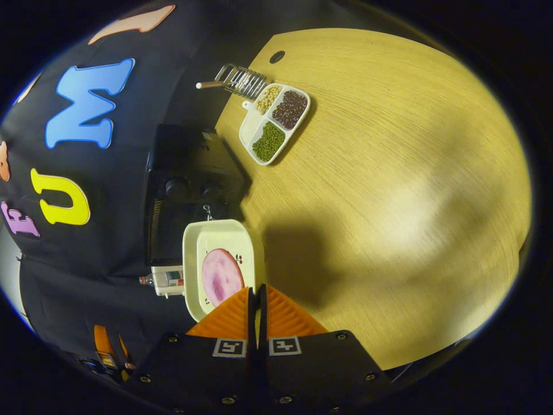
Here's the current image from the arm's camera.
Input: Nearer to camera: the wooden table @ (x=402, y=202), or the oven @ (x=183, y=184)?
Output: The wooden table.
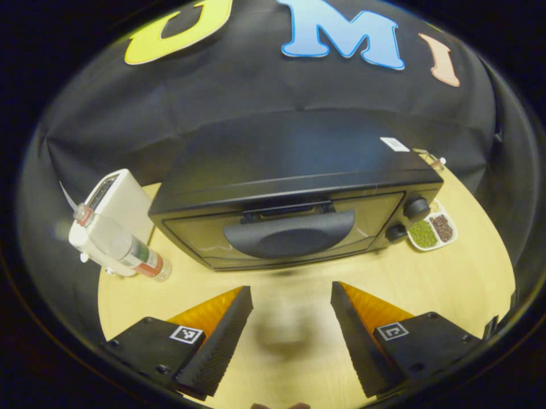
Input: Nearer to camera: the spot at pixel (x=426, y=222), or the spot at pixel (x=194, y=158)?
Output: The spot at pixel (x=194, y=158).
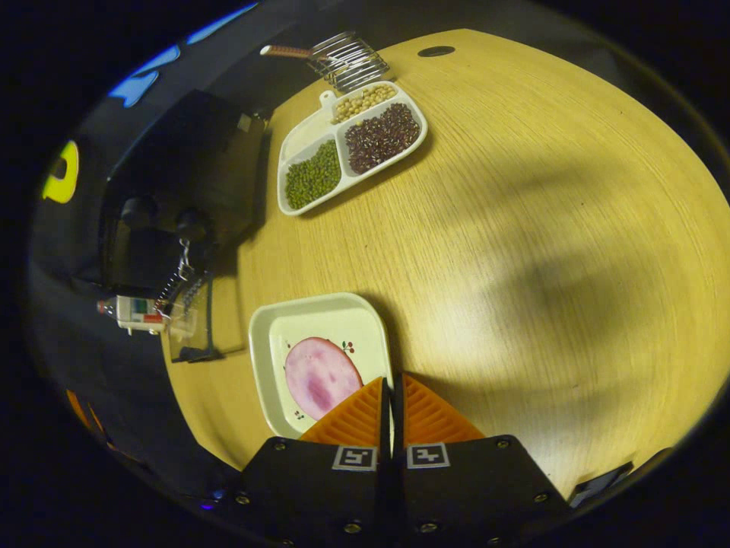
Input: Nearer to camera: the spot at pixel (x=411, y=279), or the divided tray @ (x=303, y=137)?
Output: The spot at pixel (x=411, y=279).
